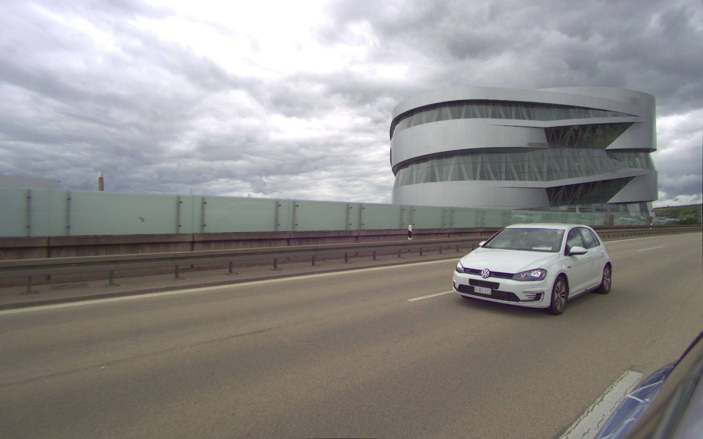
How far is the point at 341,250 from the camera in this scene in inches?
453

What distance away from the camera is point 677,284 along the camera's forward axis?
27.5 ft

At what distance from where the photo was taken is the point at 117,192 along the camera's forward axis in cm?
870

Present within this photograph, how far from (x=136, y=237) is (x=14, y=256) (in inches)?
87.6

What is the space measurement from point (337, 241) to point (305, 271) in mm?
1770

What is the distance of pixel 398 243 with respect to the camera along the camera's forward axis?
525 inches

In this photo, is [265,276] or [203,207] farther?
[203,207]

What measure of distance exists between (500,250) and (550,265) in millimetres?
909

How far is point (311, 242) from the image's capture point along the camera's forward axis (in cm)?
1235

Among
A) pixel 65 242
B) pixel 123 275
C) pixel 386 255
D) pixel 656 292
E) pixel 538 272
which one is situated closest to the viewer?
pixel 538 272

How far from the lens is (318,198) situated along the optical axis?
40.8ft

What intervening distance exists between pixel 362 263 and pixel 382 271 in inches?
50.3

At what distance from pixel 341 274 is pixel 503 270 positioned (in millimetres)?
4597

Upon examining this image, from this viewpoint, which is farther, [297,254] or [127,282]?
[297,254]

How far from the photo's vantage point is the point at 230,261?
1054 cm

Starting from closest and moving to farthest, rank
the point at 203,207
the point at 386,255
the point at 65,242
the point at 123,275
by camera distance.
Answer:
1. the point at 65,242
2. the point at 123,275
3. the point at 203,207
4. the point at 386,255

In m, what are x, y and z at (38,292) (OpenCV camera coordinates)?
(-5.76, 1.39, 6.79)

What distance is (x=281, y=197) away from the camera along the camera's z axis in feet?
38.1

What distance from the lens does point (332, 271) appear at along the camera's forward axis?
10.2 metres

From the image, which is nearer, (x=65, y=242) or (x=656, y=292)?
(x=656, y=292)

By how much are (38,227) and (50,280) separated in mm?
1131

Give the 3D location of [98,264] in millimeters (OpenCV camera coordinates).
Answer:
(-5040, 966, 7384)

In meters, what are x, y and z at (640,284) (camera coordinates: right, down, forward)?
(6.72, 1.52, 8.30)
